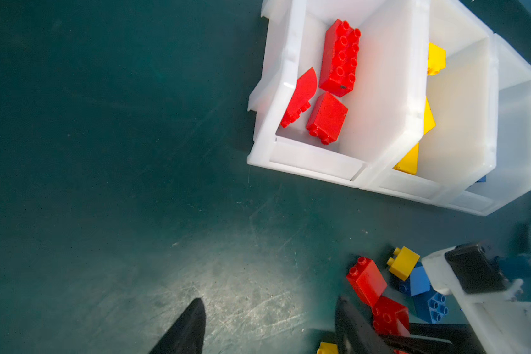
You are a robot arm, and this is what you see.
In a per-half count of items, which half's total, right or left, does the small blue plastic brick at (431, 302) not add to? Format: JSON

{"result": "left"}

Asked which side of the small blue plastic brick at (431, 302) the small red lego at (328, 114) is on, which answer would be the truth, right or left? Format: JSON

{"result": "left"}

If a waterline drawn on the image rose steadily from its bottom edge, which of the yellow brick at (401, 265) or the small red lego at (328, 114) would it reach last? Format: JSON

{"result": "the small red lego"}

